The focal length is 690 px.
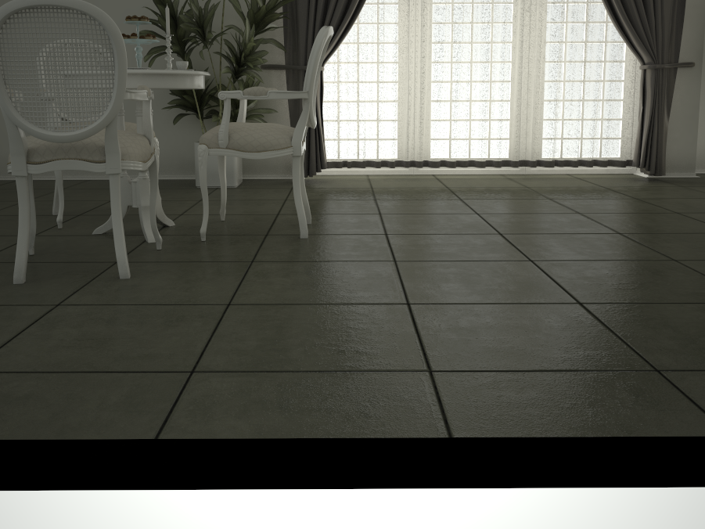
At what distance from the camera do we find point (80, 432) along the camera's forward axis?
4.93 feet

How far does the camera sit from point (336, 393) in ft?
5.57

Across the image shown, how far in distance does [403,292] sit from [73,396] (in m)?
1.23

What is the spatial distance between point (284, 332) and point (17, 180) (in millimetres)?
1275

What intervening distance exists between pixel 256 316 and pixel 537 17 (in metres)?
4.40

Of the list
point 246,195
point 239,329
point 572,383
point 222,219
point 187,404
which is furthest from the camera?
point 246,195

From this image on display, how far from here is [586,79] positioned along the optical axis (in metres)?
5.75

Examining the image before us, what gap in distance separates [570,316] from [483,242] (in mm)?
1144

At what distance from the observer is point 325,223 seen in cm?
386

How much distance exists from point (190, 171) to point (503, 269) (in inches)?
147

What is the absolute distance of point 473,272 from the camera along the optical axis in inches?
110

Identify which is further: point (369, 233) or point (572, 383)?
point (369, 233)

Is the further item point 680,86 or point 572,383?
point 680,86

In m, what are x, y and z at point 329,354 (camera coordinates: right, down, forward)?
(-0.07, 0.25, 1.94)

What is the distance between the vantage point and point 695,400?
1.67m

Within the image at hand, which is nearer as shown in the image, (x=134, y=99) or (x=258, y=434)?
(x=258, y=434)

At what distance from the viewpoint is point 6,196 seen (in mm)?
4892

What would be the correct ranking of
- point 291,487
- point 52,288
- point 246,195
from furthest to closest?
point 246,195
point 52,288
point 291,487

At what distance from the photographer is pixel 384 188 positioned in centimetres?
531

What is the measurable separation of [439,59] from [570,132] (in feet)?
4.23

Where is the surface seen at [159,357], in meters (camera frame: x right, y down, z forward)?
(-0.53, 0.25, 1.92)

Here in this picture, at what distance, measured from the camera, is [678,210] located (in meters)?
4.26

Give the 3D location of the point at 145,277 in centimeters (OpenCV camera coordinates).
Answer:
(-82, 5, 273)
